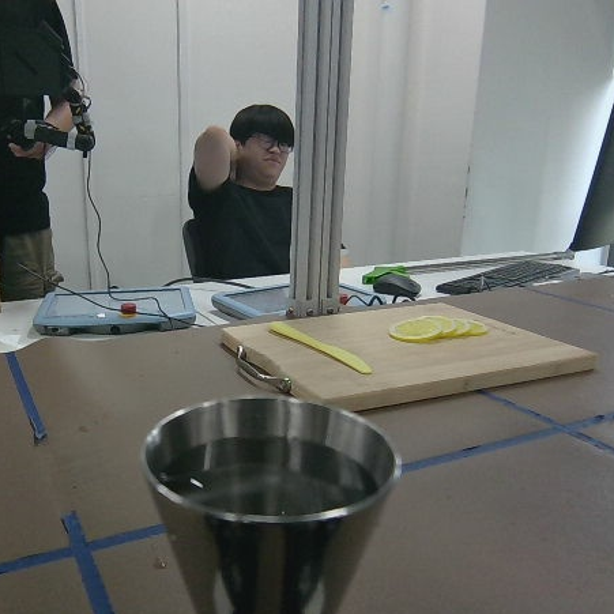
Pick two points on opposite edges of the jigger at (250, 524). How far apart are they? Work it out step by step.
Real span ≈ 5.7 cm
Opposite edges: (164, 524), (376, 524)
Span in the image = 376 − 164 = 212 px
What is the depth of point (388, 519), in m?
0.403
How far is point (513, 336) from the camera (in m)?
0.711
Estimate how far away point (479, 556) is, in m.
0.367
